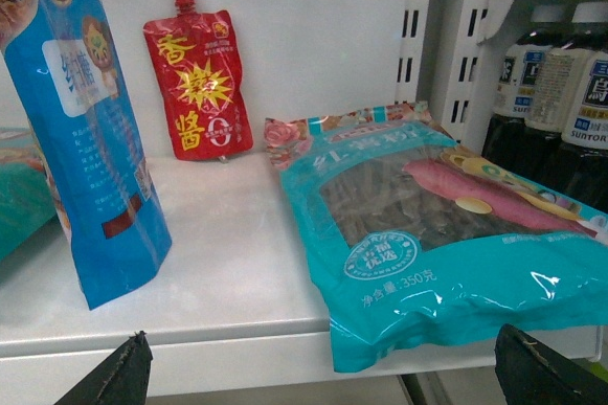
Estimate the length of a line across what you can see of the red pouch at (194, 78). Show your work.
Actual span ≈ 9.3 cm
Edge pixels: (160, 87), (241, 66)
Span in pixels = √((241 - 160)² + (87 - 66)²) = 84 px
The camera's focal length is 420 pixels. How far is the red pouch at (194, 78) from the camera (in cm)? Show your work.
Depth = focal length × actual span / span in pixels = 420 × 9.3 / 84 = 46.5 cm
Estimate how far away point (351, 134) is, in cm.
43.0
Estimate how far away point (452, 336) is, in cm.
21.2
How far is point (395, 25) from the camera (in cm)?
47.7
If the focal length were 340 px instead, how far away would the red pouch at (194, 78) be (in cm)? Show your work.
Depth = focal length × actual span / span in pixels = 340 × 9.3 / 84 = 37.6 cm
